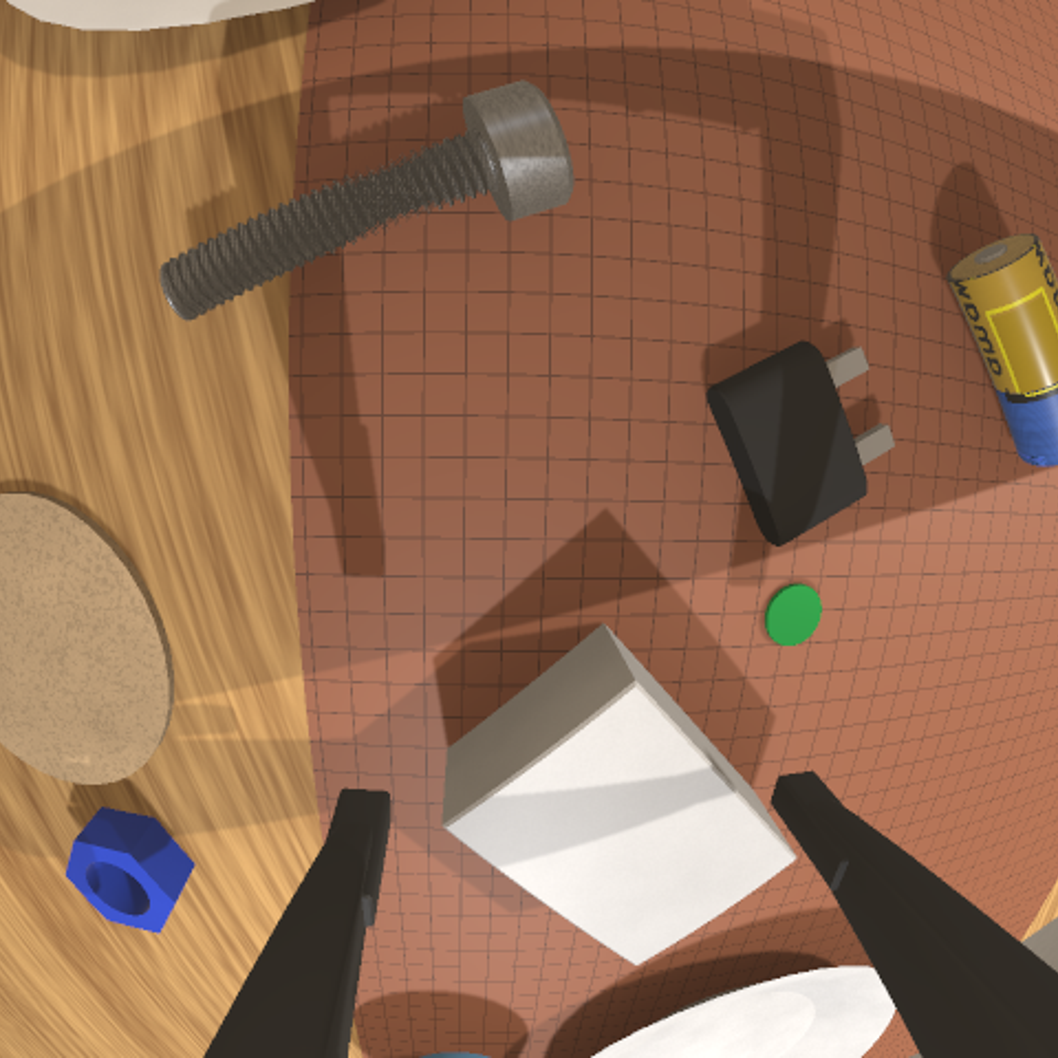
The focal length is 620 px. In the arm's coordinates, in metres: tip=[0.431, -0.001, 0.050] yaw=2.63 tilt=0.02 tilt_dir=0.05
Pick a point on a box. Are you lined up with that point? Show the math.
Box: pixel (611, 803)
Spot straight below the gripper: (586, 778)
Error right in the image: about 0.007 m
Error up in the image: about -0.008 m
Image right, in the arm's axes = (cos(yaw), sin(yaw)) = (cos(2.63), sin(2.63)) = (-0.872, 0.490)
Image up, in the arm's axes = (-sin(yaw), cos(yaw)) = (-0.490, -0.872)
Move = error right * image right + error up * image up = 0.007 * (-0.872, 0.490) + (-0.008) * (-0.490, -0.872) = (-0.002, 0.010) m
Goal = tip + move = (0.431, -0.001) + (-0.002, 0.010) = (0.429, 0.009) m
Distance to move = sqrt((-0.002)^2 + 0.010^2) = 0.010 m
Lined up (within 0.02 m)? 0.010 < 0.02, so yes
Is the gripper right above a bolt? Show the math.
Bolt: pixel (402, 188)
Spot straight below the gripper: (586, 778)
Error right in the image: about -0.044 m
Error up in the image: about 0.125 m
Image right, in the arm's axes = (cos(yaw), sin(yaw)) = (cos(2.63), sin(2.63)) = (-0.872, 0.490)
Image up, in the arm's axes = (-sin(yaw), cos(yaw)) = (-0.490, -0.872)
Move = error right * image right + error up * image up = -0.044 * (-0.872, 0.490) + 0.125 * (-0.490, -0.872) = (-0.023, -0.131) m
Goal = tip + move = (0.431, -0.001) + (-0.023, -0.131) = (0.408, -0.132) m
Distance to move = sqrt((-0.023)^2 + (-0.131)^2) = 0.133 m
Lined up (within 0.02 m)? 0.133 >= 0.02, so no
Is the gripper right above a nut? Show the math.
Nut: pixel (137, 856)
Spot straight below the gripper: (586, 778)
Error right in the image: about -0.128 m
Error up in the image: about -0.056 m
Image right, in the arm's axes = (cos(yaw), sin(yaw)) = (cos(2.63), sin(2.63)) = (-0.872, 0.490)
Image up, in the arm's axes = (-sin(yaw), cos(yaw)) = (-0.490, -0.872)
Move = error right * image right + error up * image up = -0.128 * (-0.872, 0.490) + (-0.056) * (-0.490, -0.872) = (0.139, -0.014) m
Goal = tip + move = (0.431, -0.001) + (0.139, -0.014) = (0.570, -0.015) m
Distance to move = sqrt(0.139^2 + (-0.014)^2) = 0.140 m
Lined up (within 0.02 m)? 0.140 >= 0.02, so no
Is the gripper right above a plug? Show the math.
Plug: pixel (796, 437)
Spot straight below the gripper: (586, 778)
Error right in the image: about 0.050 m
Error up in the image: about 0.075 m
Image right, in the arm's axes = (cos(yaw), sin(yaw)) = (cos(2.63), sin(2.63)) = (-0.872, 0.490)
Image up, in the arm's axes = (-sin(yaw), cos(yaw)) = (-0.490, -0.872)
Move = error right * image right + error up * image up = 0.050 * (-0.872, 0.490) + 0.075 * (-0.490, -0.872) = (-0.080, -0.041) m
Goal = tip + move = (0.431, -0.001) + (-0.080, -0.041) = (0.351, -0.042) m
Distance to move = sqrt((-0.080)^2 + (-0.041)^2) = 0.090 m
Lined up (within 0.02 m)? 0.090 >= 0.02, so no
